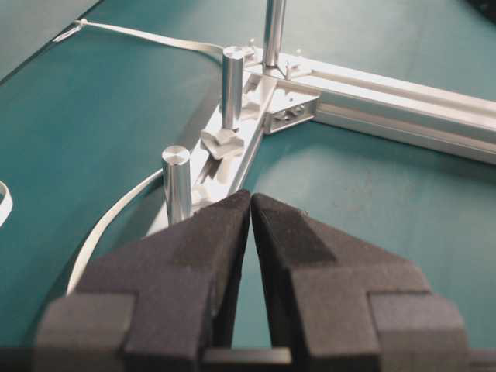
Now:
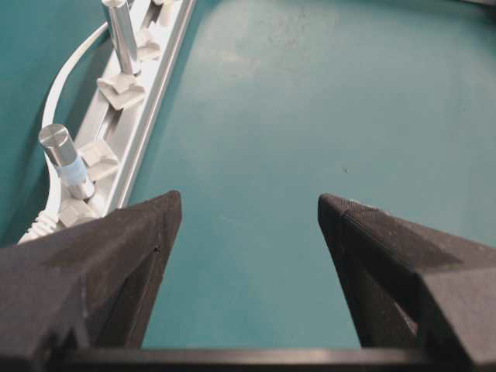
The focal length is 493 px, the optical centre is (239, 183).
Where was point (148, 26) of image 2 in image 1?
[205, 181]
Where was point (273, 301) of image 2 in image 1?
out of view
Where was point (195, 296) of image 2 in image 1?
out of view
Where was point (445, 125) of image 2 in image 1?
out of view
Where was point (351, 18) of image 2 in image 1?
[423, 188]
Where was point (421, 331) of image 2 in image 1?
on the gripper
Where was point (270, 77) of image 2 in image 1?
hidden
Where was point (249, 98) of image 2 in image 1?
hidden
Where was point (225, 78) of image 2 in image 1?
hidden
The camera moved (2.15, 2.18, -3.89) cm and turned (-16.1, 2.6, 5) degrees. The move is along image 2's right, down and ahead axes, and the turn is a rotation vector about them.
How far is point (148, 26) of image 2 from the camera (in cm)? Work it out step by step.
In image 1: (205, 181)
Lens distortion: small
Without the rotation = (205, 181) rotated by (16.1, -2.6, -5) degrees = (174, 43)
Disparity in x = 174 - 148 = 26 px
Pixels from centre = 174 - 239 = -65 px
Depth = (focal length × move right - pixels from centre × move ahead) / disparity = (493 × 2.15 - (-65) × (-3.89)) / 26 = (1059.95 - 252.85) / 26 = 807.1 / 26 = 31.0 cm
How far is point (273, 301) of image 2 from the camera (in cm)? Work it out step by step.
In image 1: out of view, so can't triangulate
Estimated depth ≈ 25.7 cm
